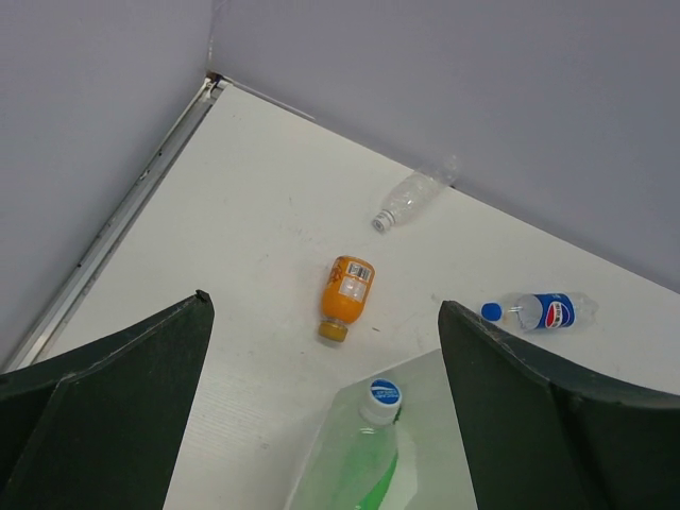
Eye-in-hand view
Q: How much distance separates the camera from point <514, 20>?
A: Around 57.4 cm.
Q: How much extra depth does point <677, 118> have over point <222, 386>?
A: Around 8.4 cm.
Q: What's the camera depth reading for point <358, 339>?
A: Around 62.8 cm.
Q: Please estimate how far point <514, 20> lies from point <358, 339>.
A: Around 50.3 cm.
